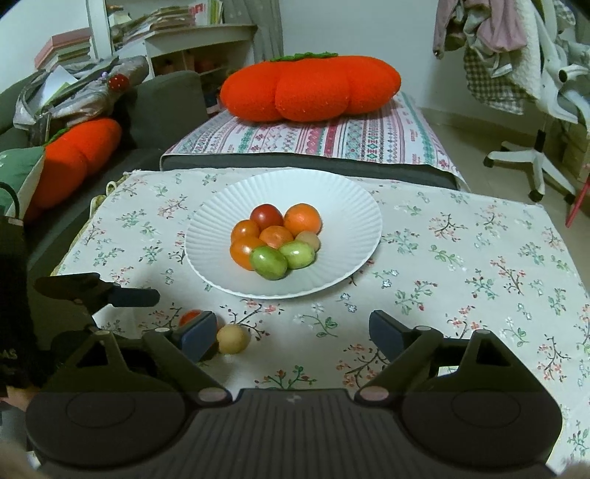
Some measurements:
Where in the image do you see a pale yellow fruit, and how far from the camera (in millimetres)?
(232, 339), 214 mm

Seen from the camera, which is farther off, pixel (150, 262) or pixel (151, 306)?
Looks like pixel (150, 262).

Work out how far the floral tablecloth at (461, 258) is from the camera's viewpoint. Give it in millimetres. Roughly is fine.
That's 275 mm.

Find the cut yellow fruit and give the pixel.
This photo doesn't show any cut yellow fruit.

Give the pixel coordinates of a white ribbed plate.
(343, 217)

Can you see a striped cushion seat?
yes

